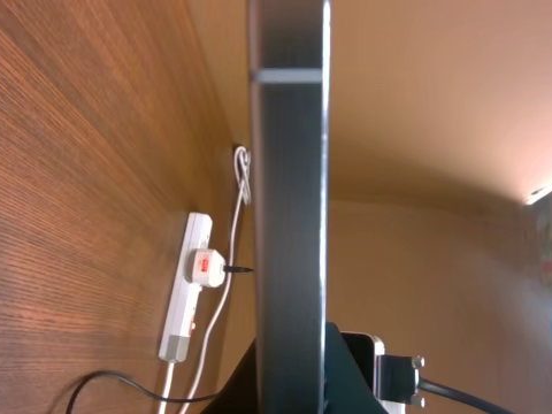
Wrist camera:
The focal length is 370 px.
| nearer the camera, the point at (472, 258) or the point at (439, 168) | The point at (439, 168). |
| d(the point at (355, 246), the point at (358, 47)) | 0.561 m. |
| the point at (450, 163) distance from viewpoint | 0.772 m. |
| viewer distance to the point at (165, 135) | 0.444 m. |
